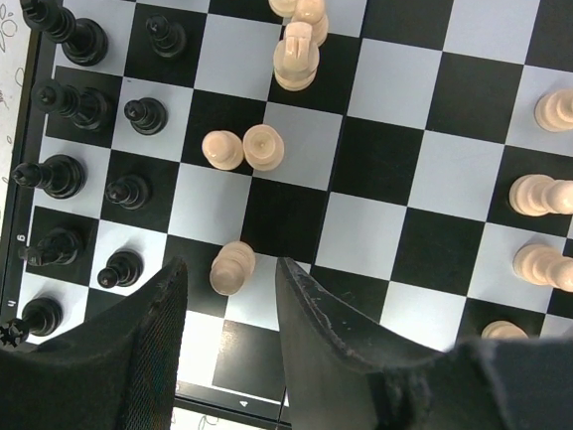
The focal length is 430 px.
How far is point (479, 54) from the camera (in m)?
0.17
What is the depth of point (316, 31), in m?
0.16
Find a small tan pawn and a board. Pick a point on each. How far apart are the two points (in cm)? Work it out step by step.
Small tan pawn: at (544, 267), depth ≈ 15.6 cm
Board: at (413, 135), depth ≈ 17.3 cm
Offset across the image ≈ 6.6 cm
Depth offset = 17.3 − 15.6 = 1.7 cm
Distance = √(offset across the image² + depth offset²) = √(6.6² + 1.7²) = 6.8 cm
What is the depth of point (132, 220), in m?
0.19
